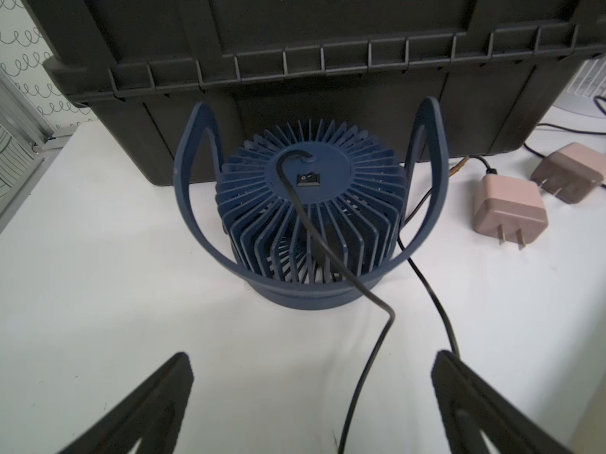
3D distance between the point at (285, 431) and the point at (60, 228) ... 25.5 cm
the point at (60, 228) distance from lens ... 24.1 cm
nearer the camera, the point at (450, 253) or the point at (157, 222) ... the point at (450, 253)
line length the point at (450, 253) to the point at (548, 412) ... 9.4 cm
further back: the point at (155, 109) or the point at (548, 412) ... the point at (155, 109)
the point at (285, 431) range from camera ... 13.6 cm
